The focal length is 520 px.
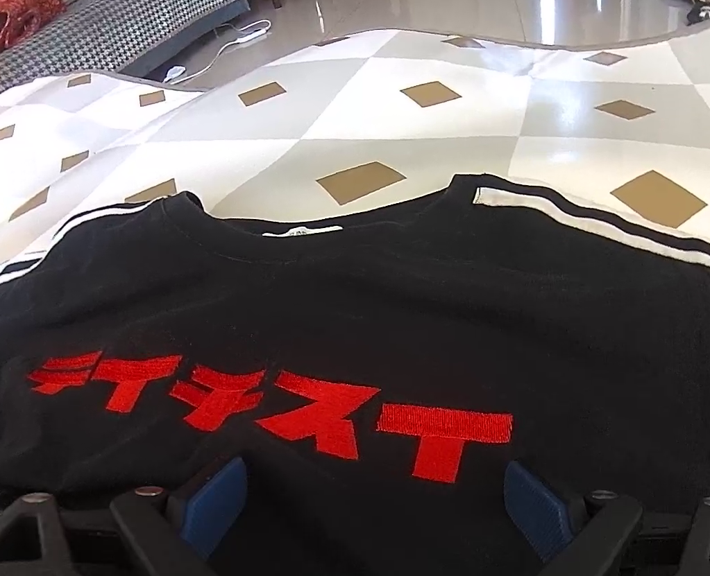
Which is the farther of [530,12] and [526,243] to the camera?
[530,12]

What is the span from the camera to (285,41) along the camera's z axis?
162.3cm

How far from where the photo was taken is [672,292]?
19.0 centimetres

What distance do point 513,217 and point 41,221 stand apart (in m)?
0.381

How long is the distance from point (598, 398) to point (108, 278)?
0.805 feet

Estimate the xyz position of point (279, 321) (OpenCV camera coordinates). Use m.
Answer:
(-0.032, 0.014, 0.219)

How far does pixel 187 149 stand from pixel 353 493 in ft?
1.203

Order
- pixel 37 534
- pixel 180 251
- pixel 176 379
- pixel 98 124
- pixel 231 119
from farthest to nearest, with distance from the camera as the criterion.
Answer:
pixel 98 124 → pixel 231 119 → pixel 180 251 → pixel 176 379 → pixel 37 534

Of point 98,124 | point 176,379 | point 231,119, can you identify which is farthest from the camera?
point 98,124

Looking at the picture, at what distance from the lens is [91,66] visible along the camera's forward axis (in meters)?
1.176

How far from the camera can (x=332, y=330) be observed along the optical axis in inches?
8.30

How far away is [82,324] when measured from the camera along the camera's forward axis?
24.7 cm

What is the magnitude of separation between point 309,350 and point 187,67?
1.634 m

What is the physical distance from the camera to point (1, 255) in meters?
0.358

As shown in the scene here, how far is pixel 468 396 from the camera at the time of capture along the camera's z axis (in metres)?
0.178

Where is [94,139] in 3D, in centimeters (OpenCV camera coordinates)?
(-38.8, -23.1, 68.6)

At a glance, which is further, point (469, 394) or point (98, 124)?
point (98, 124)

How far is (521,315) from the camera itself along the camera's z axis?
7.78 inches

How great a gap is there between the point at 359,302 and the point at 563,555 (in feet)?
0.526

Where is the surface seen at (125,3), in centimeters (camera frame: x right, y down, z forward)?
(-68.7, -87.7, 128.1)

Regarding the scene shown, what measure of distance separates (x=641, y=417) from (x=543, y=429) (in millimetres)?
36

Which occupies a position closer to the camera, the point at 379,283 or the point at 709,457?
the point at 709,457

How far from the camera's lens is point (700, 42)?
45.9cm
